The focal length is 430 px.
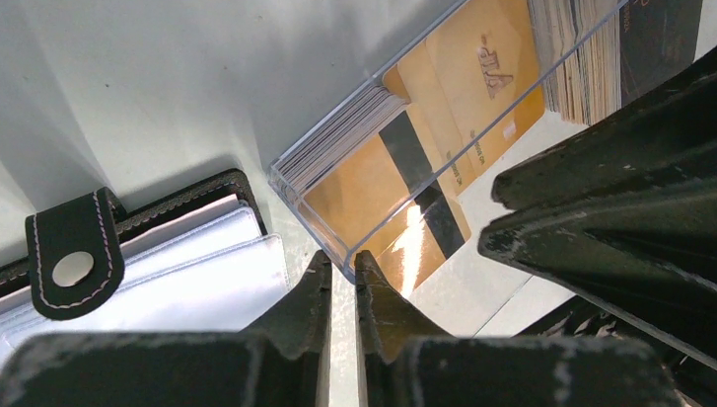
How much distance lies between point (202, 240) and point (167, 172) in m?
0.027

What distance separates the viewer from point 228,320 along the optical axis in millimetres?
182

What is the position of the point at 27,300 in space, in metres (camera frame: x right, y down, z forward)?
(-0.104, 0.030, 0.129)

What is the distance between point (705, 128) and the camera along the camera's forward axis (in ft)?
0.409

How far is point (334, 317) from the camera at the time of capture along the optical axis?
22.6 centimetres

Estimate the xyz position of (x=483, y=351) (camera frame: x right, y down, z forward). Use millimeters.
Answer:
(10, 12, 34)

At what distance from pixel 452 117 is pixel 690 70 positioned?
8.6 centimetres

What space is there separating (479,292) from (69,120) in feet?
0.869

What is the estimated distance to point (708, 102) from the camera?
0.121 meters

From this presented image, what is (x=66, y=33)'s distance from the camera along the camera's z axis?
111 mm

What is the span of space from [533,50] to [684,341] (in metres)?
0.135

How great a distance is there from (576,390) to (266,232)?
0.151 metres

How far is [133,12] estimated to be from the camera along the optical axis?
0.117m

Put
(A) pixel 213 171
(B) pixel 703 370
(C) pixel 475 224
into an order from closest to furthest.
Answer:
(A) pixel 213 171
(C) pixel 475 224
(B) pixel 703 370

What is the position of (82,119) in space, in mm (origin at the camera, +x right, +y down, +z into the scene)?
(-80, -25, 121)

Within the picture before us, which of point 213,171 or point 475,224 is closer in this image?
point 213,171

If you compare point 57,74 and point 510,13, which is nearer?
point 57,74

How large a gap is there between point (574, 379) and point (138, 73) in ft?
0.437

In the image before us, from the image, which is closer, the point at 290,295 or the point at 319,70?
the point at 290,295

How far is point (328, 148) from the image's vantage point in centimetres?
16.8

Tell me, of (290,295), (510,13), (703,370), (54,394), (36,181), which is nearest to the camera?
(54,394)

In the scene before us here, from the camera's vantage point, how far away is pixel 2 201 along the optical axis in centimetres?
12.0

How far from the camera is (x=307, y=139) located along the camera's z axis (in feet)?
0.543
